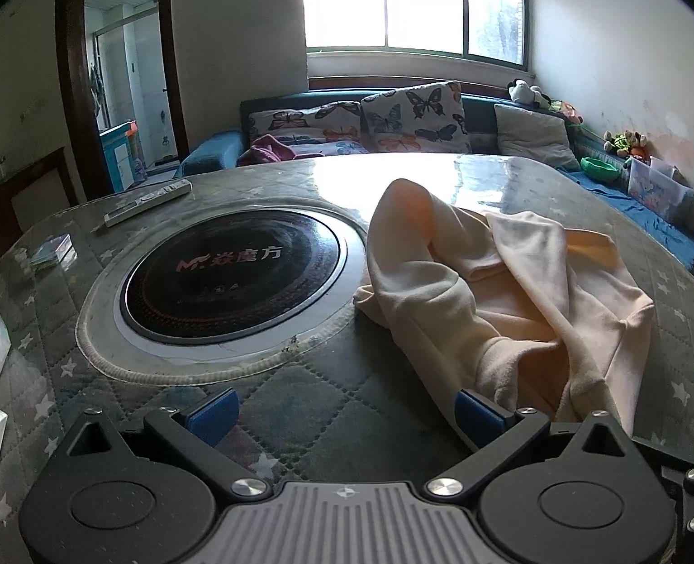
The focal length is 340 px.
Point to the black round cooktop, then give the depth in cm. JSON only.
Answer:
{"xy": [230, 274], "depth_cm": 30.8}

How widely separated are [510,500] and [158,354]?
0.807ft

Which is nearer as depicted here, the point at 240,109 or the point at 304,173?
the point at 304,173

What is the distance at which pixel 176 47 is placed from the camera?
1.438 metres

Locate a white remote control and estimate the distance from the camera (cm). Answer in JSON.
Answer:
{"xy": [149, 202], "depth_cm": 47.8}

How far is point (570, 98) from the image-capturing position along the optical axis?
6.411 feet

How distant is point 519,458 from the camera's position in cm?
6.8

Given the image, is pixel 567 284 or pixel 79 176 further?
pixel 79 176

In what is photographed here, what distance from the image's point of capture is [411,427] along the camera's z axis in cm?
17.1

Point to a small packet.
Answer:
[51, 251]

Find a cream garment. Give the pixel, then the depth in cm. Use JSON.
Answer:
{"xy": [508, 303], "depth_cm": 22.8}

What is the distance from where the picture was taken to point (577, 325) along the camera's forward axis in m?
0.194

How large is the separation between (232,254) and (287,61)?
1850mm

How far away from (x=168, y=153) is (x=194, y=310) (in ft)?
13.566

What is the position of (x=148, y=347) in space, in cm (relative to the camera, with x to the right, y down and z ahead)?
(-15.6, 4.9, 22.8)

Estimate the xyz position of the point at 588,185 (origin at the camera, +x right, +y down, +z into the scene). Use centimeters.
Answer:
(136.4, -57.6, 148.9)

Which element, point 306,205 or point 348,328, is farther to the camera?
point 306,205

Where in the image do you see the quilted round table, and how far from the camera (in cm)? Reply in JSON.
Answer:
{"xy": [300, 399], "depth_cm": 18.9}

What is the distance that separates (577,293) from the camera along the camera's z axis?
8.63 inches

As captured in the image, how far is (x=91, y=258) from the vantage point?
1.187 feet

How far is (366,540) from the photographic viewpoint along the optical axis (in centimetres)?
4.7

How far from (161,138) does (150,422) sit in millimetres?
4322
